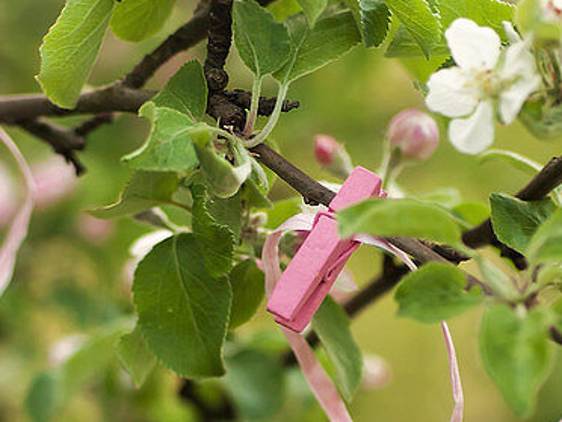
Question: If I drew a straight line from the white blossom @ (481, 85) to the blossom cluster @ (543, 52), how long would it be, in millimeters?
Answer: About 16 mm.

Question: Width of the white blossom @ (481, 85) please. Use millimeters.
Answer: About 25 mm.

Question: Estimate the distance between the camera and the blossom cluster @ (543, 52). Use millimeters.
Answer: About 347 mm.

